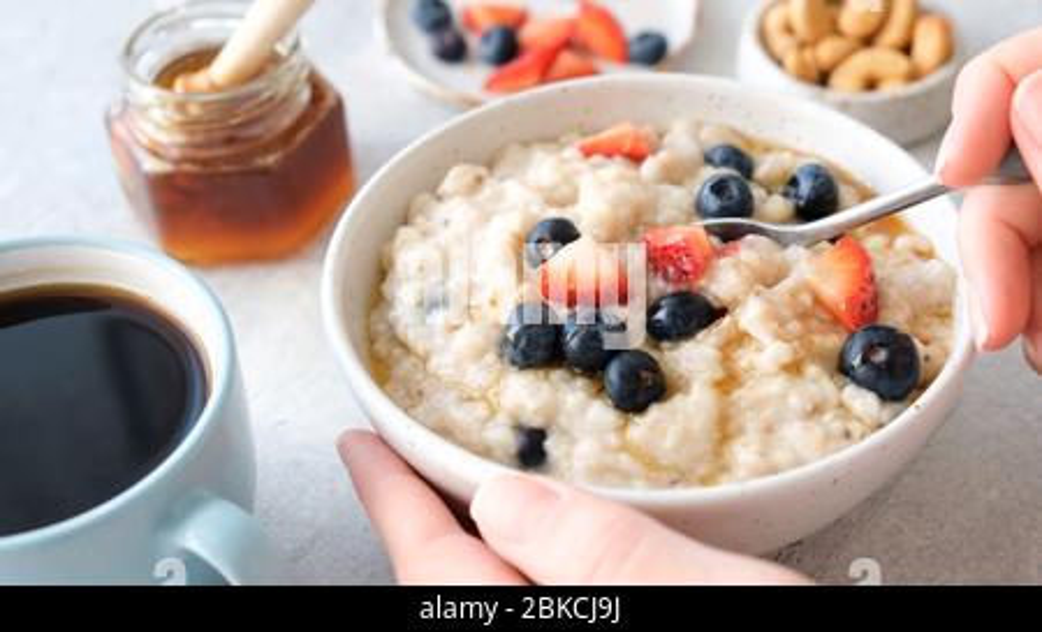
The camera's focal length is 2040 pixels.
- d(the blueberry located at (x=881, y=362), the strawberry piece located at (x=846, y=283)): 3 centimeters
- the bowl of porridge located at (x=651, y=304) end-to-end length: 16 centimeters
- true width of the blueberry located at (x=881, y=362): 2 centimeters
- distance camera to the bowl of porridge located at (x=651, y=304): 50 centimeters
